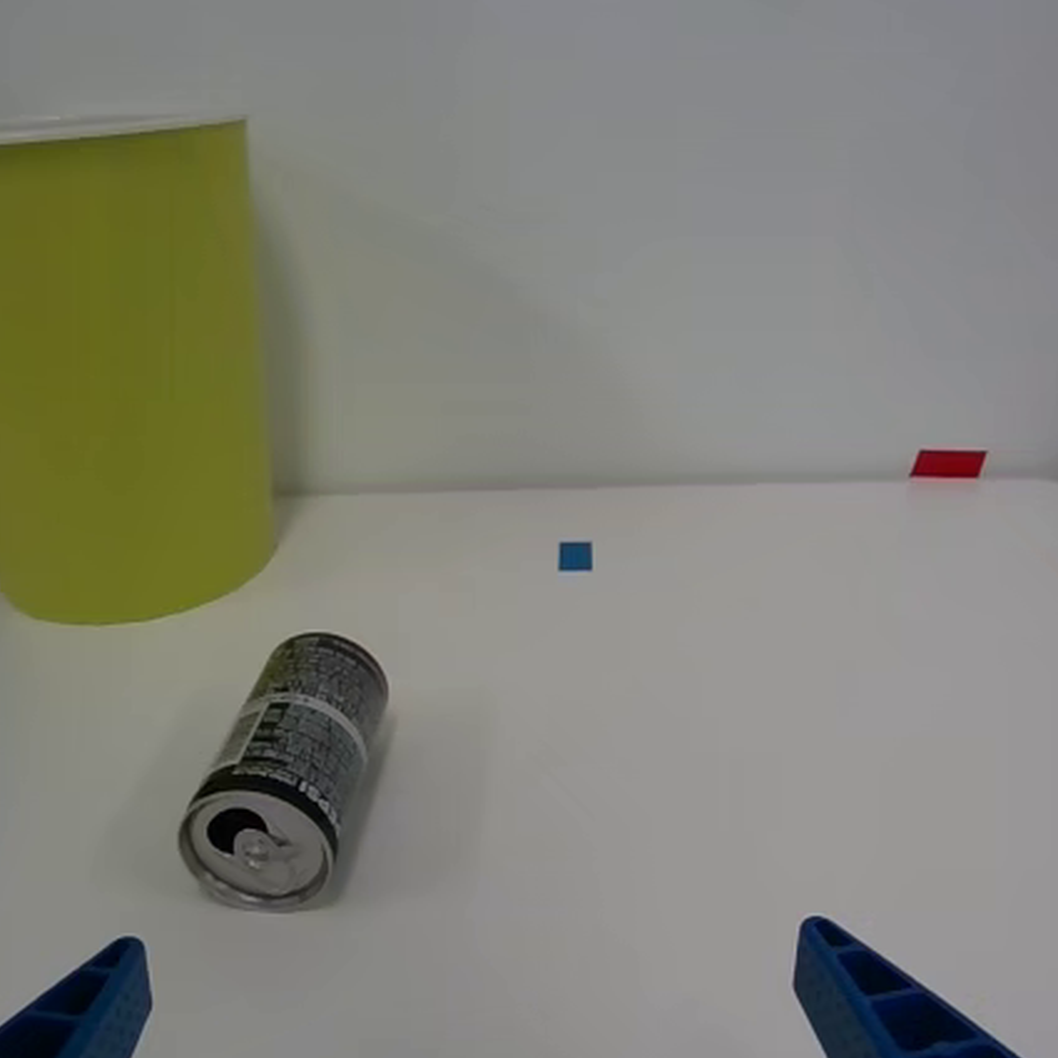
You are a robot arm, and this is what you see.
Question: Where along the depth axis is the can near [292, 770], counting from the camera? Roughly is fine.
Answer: 32 centimeters

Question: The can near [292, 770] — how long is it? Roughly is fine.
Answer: 11 centimeters

